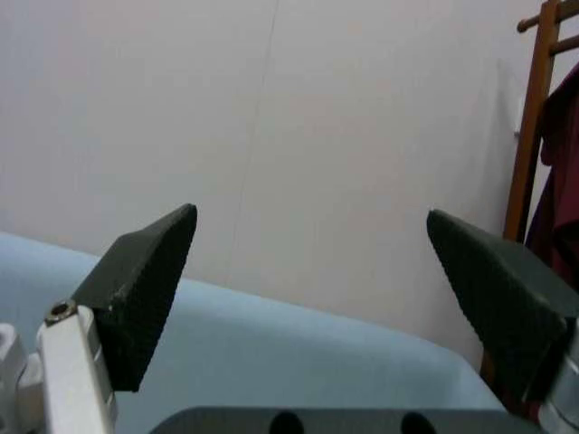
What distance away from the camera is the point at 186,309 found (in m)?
0.575

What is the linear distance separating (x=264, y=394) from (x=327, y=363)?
0.474 feet

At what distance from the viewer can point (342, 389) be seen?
2.116 feet

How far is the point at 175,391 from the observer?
0.567 meters

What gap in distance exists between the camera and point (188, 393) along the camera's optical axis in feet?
1.884

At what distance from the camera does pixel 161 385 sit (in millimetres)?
561

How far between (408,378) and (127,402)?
0.604 meters

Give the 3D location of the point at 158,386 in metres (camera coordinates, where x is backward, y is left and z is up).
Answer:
(-0.560, 0.245, -0.240)

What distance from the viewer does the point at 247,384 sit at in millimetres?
599

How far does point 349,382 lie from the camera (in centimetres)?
64.9

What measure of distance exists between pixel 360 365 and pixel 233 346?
285 millimetres

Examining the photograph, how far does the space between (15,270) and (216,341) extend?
361 mm

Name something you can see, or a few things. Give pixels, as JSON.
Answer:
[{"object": "stand", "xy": [534, 118]}]

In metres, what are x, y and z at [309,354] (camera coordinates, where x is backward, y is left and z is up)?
(-0.629, -0.051, -0.217)

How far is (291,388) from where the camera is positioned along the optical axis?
2.034 feet
